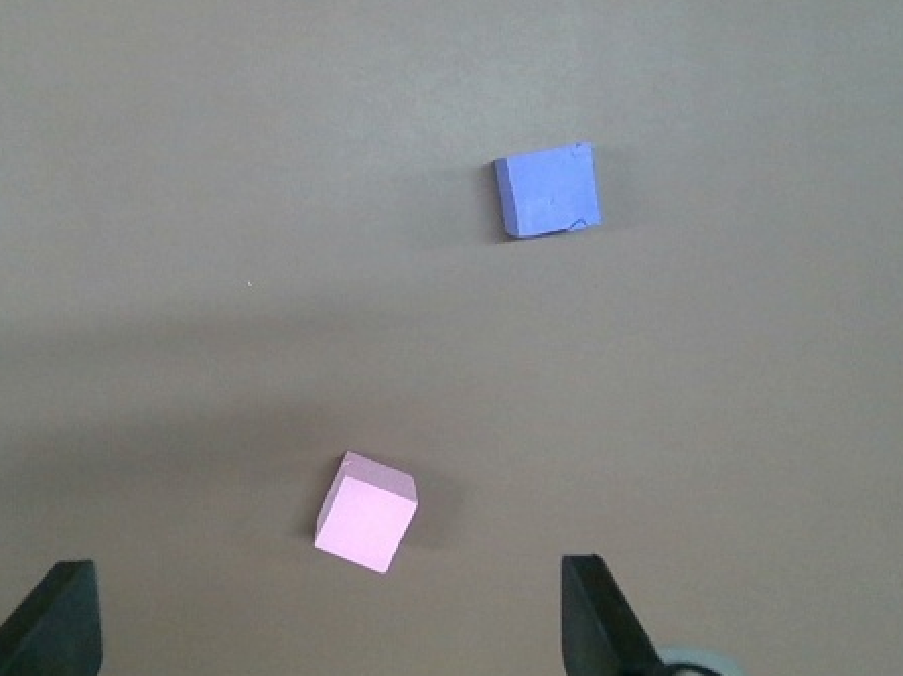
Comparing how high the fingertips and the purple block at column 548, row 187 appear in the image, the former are lower.
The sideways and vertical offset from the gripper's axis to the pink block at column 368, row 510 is 3 millimetres to the right and 159 millimetres down.
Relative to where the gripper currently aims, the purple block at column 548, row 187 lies 133 millimetres to the right and 80 millimetres up.
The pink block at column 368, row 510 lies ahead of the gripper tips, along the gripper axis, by 406 millimetres.
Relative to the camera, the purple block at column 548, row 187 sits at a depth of 562 millimetres.
